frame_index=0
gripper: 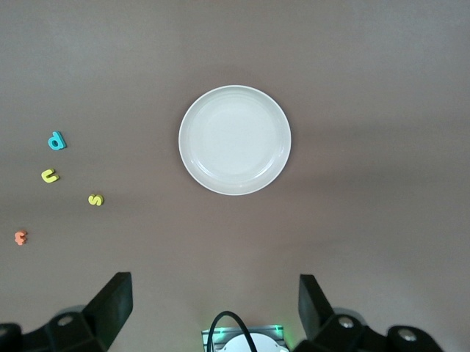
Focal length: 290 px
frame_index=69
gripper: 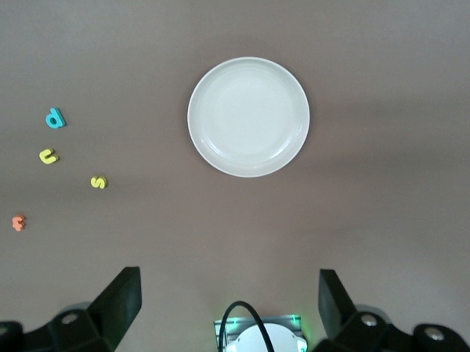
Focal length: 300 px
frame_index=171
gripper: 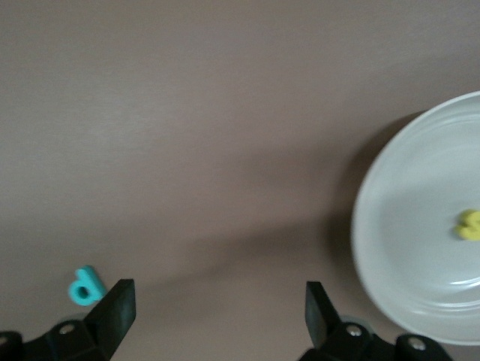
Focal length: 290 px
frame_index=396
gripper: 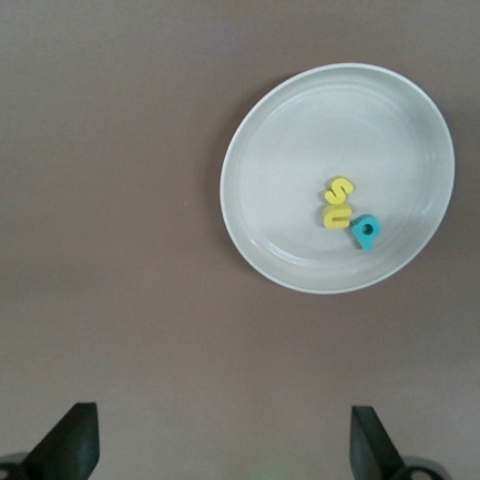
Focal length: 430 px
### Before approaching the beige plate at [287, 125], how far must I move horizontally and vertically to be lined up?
right 38 mm, up 146 mm

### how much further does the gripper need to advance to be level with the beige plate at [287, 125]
about 203 mm

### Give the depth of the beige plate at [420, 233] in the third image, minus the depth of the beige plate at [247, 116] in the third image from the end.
-275 mm

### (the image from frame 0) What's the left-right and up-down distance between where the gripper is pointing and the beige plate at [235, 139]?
right 11 mm, up 86 mm

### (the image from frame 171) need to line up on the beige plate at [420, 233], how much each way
right 158 mm, up 9 mm

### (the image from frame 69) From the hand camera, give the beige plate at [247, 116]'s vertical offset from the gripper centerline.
up 100 mm

